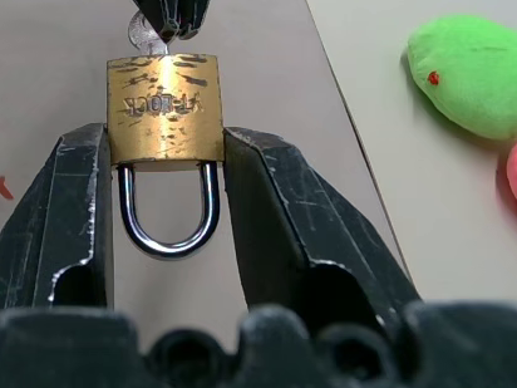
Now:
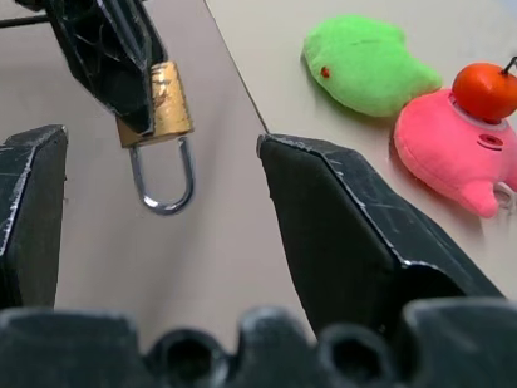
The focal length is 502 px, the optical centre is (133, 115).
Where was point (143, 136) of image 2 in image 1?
moved
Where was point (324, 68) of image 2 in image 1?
[433, 73]
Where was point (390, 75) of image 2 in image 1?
[515, 92]
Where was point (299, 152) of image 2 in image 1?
on the gripper
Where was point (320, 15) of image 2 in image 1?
[426, 13]
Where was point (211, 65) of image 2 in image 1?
[298, 52]
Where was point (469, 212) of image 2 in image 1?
out of view
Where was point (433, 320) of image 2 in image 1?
on the gripper
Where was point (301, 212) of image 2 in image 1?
on the gripper
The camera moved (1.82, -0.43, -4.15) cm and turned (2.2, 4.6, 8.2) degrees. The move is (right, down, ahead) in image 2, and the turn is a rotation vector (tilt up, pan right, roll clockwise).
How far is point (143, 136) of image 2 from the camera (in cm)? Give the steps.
In image 1: it moved, so can't triangulate
Estimated depth ≈ 14.7 cm
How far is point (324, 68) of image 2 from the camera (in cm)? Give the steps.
In image 1: (433, 73)
Lens distortion: small
Without the rotation = (433, 73) rotated by (-2.2, -4.6, -8.2) degrees = (373, 56)
Disparity in x = 373 - 324 = 49 px
Pixels from centre = 373 - 133 = 240 px
Depth = (focal length * move right - pixels from centre * move ahead) / disparity = (502 * 1.82 - 240 * (-4.15)) / 49 = (913.64 - (-996)) / 49 = 1909.64 / 49 = 39.0 cm
